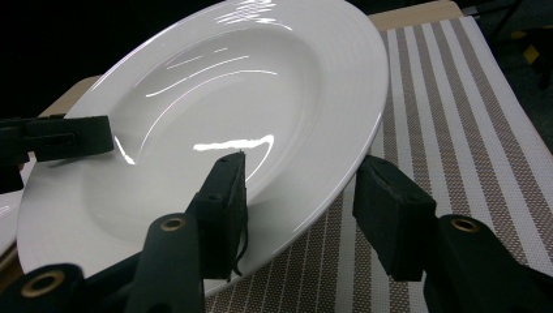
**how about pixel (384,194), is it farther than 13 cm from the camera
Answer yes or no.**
No.

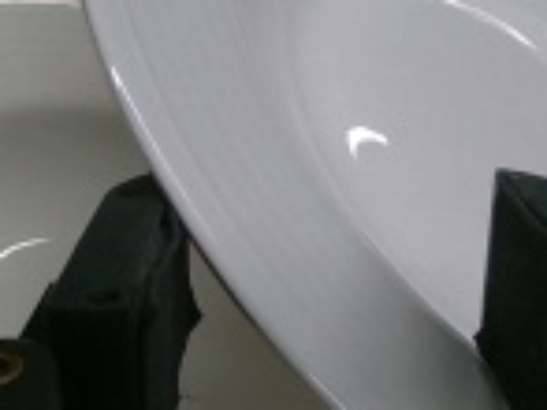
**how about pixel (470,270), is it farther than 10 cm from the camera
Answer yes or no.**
Yes.

